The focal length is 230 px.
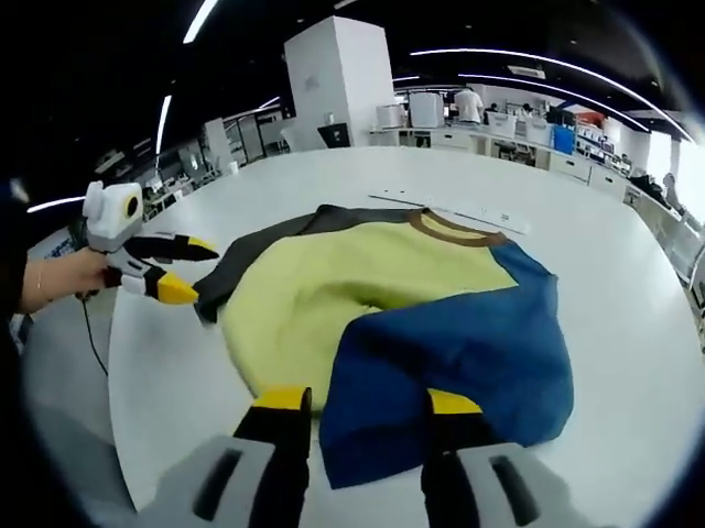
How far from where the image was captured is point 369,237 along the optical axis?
0.965 ft

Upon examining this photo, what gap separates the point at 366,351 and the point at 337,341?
43 mm

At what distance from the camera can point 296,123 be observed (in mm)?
2612

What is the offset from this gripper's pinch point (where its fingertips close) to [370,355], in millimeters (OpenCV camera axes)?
(-7, -9, 14)

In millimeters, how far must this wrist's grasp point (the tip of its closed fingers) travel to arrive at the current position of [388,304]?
77

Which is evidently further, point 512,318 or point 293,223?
point 293,223

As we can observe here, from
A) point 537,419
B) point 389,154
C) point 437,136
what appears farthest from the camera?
point 437,136

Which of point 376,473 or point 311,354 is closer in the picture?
point 376,473

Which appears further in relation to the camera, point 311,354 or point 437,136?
point 437,136

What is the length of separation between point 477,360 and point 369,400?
0.222ft

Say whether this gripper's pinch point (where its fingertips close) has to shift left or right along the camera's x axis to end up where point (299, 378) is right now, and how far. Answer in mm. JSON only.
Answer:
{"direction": "left", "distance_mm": 58}

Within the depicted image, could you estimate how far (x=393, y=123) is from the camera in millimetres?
2029

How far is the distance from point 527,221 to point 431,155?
0.541 m

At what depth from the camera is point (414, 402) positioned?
0.390 ft

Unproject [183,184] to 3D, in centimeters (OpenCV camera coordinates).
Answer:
(-375.0, -205.7, 343.9)

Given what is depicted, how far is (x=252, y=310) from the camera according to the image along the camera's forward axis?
0.190 metres

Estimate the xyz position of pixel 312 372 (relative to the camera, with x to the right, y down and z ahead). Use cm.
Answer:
(-3.8, 6.7, 16.0)

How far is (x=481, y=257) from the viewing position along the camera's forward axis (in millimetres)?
233

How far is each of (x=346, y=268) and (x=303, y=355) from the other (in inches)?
4.32

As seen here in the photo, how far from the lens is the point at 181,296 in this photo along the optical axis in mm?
168

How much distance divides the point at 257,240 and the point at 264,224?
0.079 m

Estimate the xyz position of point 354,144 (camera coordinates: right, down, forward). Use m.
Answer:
(-0.105, -1.605, 2.354)

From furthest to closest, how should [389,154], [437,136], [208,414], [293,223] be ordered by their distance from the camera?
[437,136] > [389,154] > [293,223] > [208,414]

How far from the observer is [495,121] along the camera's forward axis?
141.1cm

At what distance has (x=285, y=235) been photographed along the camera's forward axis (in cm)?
33.4

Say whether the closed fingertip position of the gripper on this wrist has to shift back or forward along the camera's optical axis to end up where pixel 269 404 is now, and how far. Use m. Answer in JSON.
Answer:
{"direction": "back", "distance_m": 0.040}

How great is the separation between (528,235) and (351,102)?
8.952 ft
